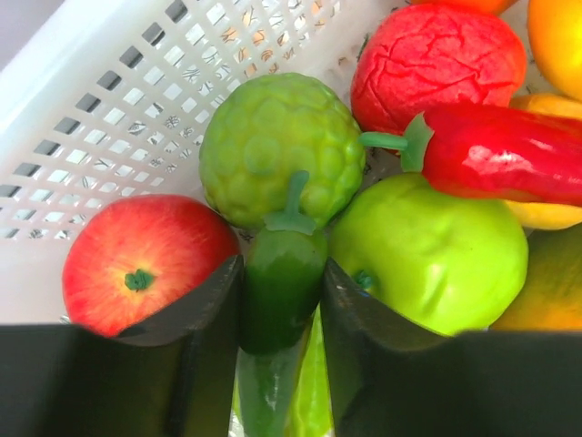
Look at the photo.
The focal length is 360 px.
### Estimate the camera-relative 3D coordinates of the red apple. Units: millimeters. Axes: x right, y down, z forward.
-50, 10, 134

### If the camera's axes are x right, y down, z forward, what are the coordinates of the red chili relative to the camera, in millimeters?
61, -23, 112

